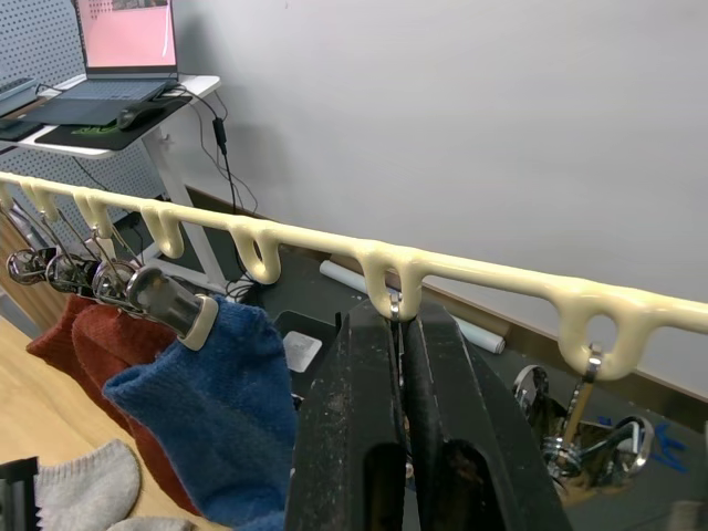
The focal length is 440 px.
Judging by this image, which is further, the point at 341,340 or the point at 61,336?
the point at 61,336

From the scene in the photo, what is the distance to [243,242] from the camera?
0.349 ft

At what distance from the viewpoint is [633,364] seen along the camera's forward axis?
0.252ft

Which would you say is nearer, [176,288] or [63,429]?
[176,288]

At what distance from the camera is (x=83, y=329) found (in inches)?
6.90

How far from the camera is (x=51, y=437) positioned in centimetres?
34.8

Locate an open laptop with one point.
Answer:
(123, 33)

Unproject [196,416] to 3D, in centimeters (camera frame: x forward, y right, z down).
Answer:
(16.2, -6.1, 5.8)

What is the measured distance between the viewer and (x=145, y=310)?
0.129 m

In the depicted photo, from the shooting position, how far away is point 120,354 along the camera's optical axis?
0.174m

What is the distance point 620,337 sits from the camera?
75 mm

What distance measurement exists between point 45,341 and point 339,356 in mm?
183

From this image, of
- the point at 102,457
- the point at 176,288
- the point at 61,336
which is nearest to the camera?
the point at 176,288

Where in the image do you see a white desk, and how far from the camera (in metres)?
(201,84), 1.043 metres

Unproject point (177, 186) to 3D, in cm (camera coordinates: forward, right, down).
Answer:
(110.3, -46.0, -19.4)

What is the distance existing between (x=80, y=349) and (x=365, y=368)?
0.168 m

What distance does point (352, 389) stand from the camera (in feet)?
0.216

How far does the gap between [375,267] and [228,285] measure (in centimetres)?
126.3
